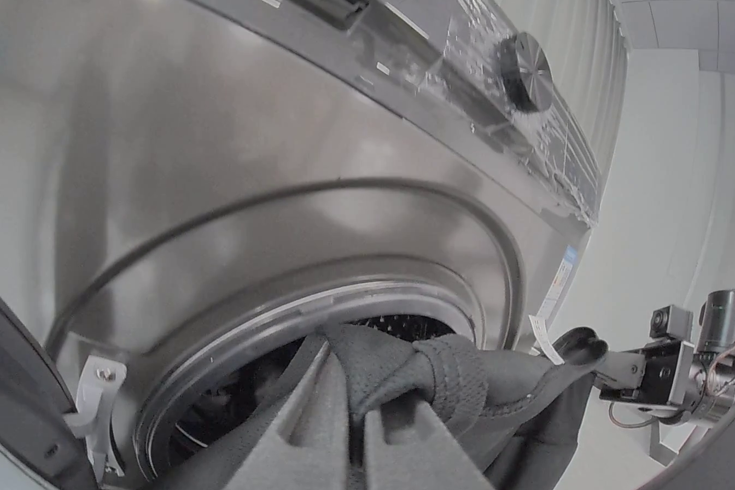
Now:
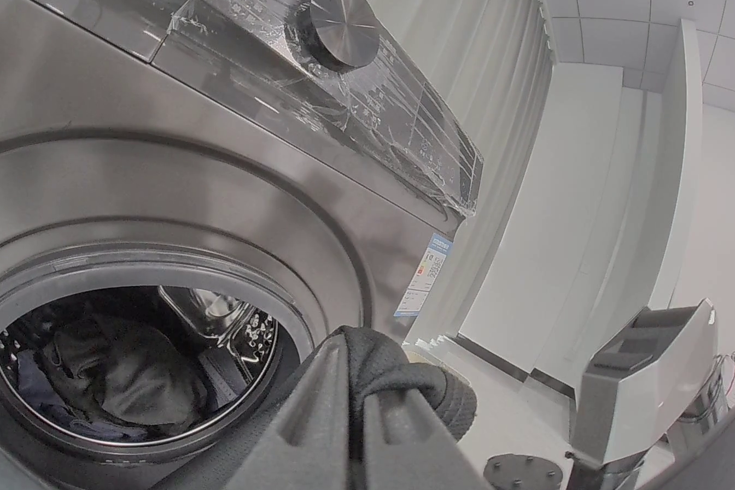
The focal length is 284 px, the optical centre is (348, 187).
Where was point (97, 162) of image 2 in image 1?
[347, 211]
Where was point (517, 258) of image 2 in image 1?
[604, 262]
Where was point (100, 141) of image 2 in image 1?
[352, 192]
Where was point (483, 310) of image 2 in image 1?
[568, 318]
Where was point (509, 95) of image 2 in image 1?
[590, 90]
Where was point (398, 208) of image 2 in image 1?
[549, 226]
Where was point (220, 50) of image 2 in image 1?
[454, 104]
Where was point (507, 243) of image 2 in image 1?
[593, 246]
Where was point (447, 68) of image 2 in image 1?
hidden
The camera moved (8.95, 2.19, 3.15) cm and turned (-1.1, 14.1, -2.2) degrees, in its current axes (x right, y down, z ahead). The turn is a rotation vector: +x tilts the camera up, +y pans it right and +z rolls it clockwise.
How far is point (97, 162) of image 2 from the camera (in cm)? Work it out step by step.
Match in image 1: (347, 211)
Lens distortion: too large to triangulate
Depth ≈ 11.4 cm
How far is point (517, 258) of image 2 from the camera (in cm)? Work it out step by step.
Match in image 1: (604, 262)
Lens distortion: too large to triangulate
Depth ≈ 211.5 cm
